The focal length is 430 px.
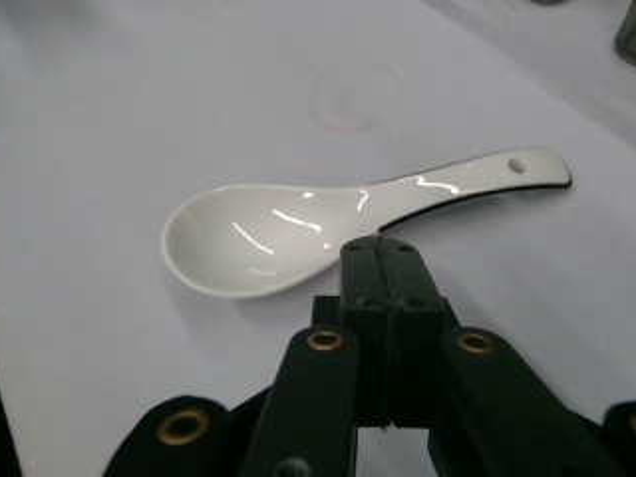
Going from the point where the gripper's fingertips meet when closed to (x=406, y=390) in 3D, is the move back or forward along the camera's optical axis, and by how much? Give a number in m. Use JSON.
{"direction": "back", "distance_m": 0.041}

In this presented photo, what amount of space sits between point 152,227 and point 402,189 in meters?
0.10

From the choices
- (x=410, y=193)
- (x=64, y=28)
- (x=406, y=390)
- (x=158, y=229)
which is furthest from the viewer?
(x=64, y=28)

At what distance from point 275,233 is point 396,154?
55 mm

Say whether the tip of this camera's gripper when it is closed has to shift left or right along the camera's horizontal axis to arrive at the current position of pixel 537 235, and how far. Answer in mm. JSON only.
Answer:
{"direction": "right", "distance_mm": 58}

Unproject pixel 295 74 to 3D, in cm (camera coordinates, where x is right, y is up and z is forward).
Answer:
(-1.0, 7.4, 19.5)

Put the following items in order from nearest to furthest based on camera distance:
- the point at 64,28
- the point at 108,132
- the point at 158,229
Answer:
the point at 158,229 → the point at 108,132 → the point at 64,28

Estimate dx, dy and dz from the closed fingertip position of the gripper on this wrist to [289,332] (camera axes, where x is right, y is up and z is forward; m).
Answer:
(-0.021, -0.023, 0.025)

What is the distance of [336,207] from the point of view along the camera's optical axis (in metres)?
0.14

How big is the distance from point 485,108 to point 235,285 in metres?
0.12

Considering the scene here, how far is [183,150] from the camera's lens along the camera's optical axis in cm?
18.6

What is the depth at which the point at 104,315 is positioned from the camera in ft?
0.51

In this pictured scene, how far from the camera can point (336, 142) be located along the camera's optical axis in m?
0.17

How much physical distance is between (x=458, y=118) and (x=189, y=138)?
4.40 inches

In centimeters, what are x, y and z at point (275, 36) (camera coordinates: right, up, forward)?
(-2.1, 9.8, 21.0)

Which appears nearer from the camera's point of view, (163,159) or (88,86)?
(163,159)

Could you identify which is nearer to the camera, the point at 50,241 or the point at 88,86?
the point at 50,241

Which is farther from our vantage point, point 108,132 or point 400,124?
point 108,132

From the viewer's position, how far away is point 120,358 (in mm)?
145

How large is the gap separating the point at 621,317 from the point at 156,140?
185 mm

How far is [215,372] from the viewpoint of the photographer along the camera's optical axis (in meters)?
0.14

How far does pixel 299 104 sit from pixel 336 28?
0.163 ft

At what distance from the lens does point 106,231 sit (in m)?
0.17

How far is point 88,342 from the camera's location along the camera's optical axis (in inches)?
5.91

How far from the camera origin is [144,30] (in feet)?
0.77

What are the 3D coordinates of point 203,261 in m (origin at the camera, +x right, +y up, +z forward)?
(-0.036, -0.007, 0.139)

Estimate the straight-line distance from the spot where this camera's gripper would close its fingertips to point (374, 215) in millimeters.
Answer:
28
